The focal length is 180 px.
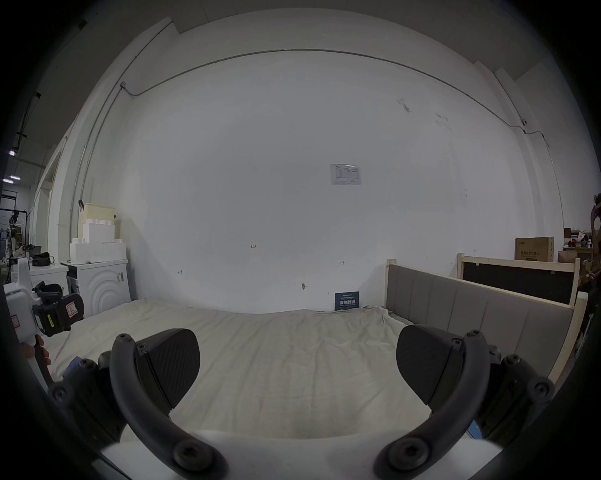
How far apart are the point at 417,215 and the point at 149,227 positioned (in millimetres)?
2266

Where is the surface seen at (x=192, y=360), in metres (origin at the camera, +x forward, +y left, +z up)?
(0.066, 0.056, -0.061)

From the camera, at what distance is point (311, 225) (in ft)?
3.965

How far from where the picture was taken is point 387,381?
416 millimetres

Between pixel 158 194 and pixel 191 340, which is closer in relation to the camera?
pixel 191 340

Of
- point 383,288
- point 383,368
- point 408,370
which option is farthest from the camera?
point 383,288

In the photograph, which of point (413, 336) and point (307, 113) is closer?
point (413, 336)

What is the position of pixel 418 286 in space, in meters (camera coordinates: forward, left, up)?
(0.736, -0.580, -0.225)

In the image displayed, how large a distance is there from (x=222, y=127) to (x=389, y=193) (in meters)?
1.462

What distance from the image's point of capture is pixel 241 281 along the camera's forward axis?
1.196m

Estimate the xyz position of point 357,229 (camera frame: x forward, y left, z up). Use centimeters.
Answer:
(120.8, -39.5, 7.5)

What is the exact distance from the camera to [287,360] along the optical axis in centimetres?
60.5

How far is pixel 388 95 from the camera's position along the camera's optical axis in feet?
3.974

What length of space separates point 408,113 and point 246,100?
4.990 feet

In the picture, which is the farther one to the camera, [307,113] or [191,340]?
[307,113]

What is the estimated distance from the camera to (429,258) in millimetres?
1203

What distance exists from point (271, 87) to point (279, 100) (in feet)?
0.734

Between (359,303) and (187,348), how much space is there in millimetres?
1294

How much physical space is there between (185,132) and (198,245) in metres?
1.068

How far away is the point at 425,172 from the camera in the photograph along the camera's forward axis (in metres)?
1.205

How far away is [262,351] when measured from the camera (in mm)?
663

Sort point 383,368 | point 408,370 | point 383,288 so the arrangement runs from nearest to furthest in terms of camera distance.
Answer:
point 408,370
point 383,368
point 383,288

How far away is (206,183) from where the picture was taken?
1.207 meters
